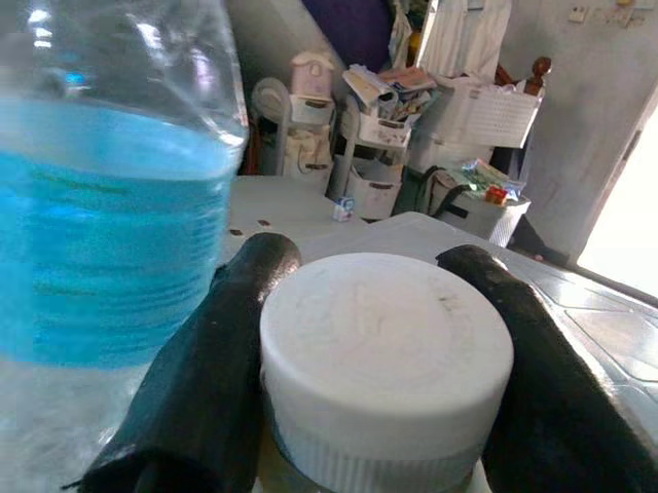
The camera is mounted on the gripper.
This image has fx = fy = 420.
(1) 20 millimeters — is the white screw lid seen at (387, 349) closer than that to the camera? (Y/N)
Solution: N
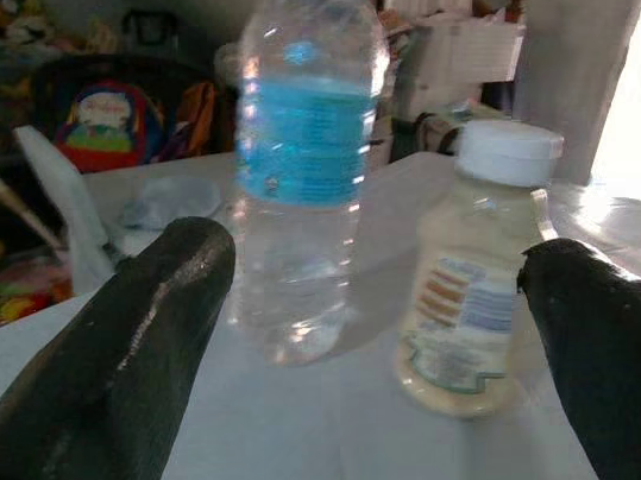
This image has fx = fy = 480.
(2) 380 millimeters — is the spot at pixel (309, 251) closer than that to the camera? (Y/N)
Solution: Y
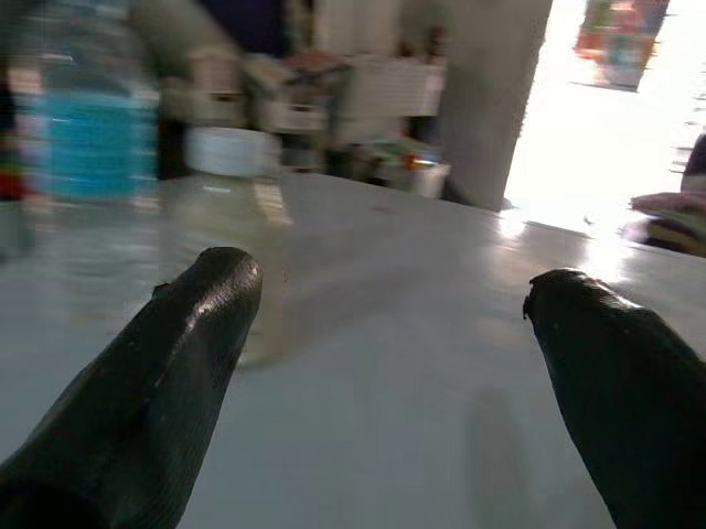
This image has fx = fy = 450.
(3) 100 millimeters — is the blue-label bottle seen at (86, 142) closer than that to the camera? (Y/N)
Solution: N
